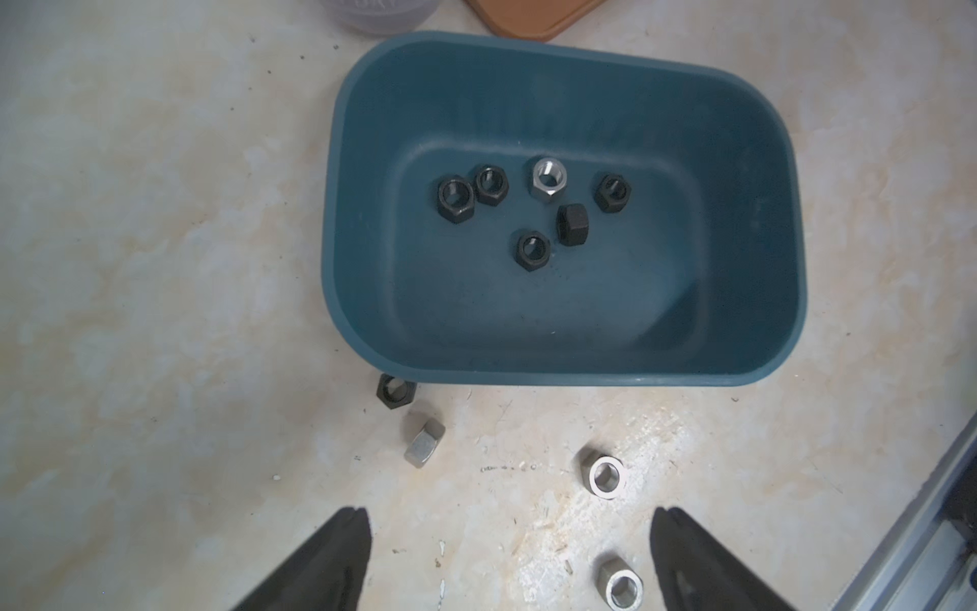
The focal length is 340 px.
Q1. Between the black nut at 456,198 and the dark nut at 612,194, which would max() with key set to pixel x return, the dark nut at 612,194 or the black nut at 456,198?
A) the black nut
B) the dark nut
A1. B

Q2. Which would survive longer if the image were gradually cropped from the right: the dark nut at 612,194 or the black nut at 456,198?
A) the black nut
B) the dark nut
A2. A

